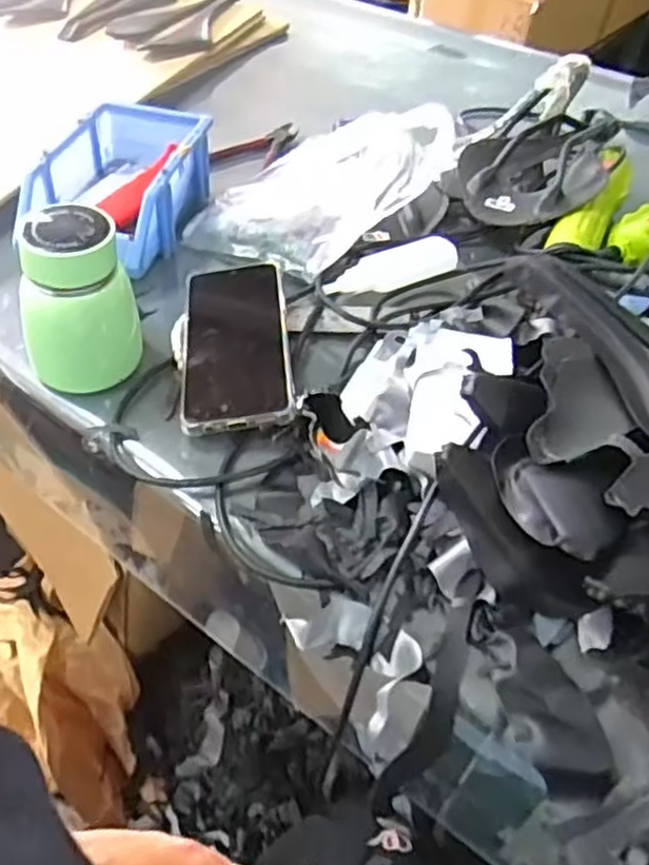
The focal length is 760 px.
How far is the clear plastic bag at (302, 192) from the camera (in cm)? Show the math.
Edges: (237, 258), (442, 105)
Physical size ≈ 21.0 cm
Size in pixels = √((442 − 237)² + (258 − 105)²) = 256 px
Depth = focal length × physical size / size in pixels = 760 × 21.0 / 256 = 62.3 cm
